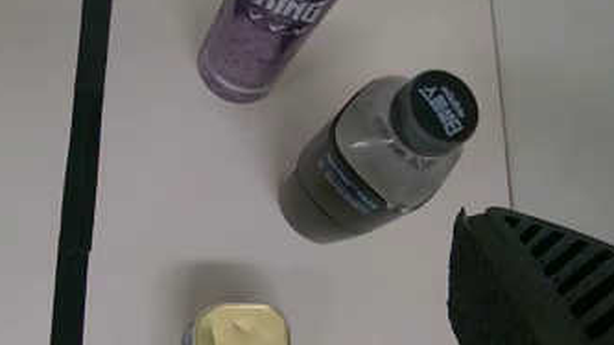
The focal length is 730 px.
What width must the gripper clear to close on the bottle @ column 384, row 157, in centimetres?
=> 6.4 centimetres
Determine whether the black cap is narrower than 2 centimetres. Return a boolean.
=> False
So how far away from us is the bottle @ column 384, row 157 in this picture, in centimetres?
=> 36.7 centimetres
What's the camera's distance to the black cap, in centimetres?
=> 34.4 centimetres
